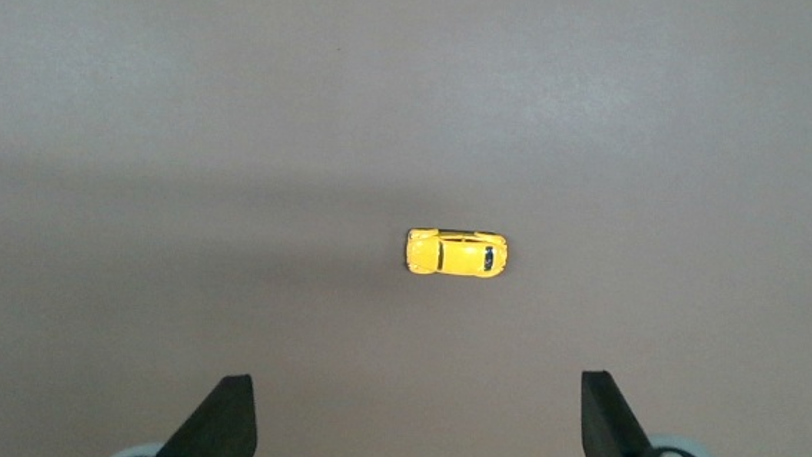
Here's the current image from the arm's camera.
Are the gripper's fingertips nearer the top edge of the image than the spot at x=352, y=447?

yes

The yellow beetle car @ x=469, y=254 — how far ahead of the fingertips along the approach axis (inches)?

16.0 in

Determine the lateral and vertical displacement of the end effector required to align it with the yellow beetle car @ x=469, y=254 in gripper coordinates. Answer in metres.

right 0.027 m, down 0.066 m

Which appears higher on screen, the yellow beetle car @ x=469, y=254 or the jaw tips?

the yellow beetle car @ x=469, y=254

